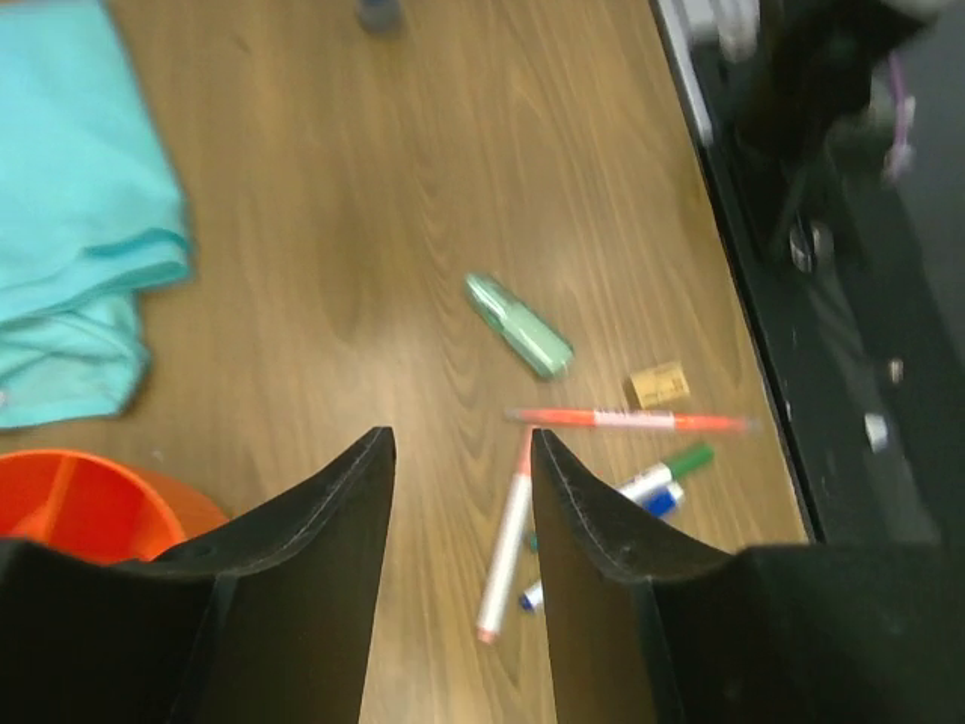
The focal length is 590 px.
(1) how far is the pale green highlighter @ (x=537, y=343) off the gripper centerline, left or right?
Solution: right 3.8 cm
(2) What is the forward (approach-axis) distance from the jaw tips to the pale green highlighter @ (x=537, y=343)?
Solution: ~16.4 cm
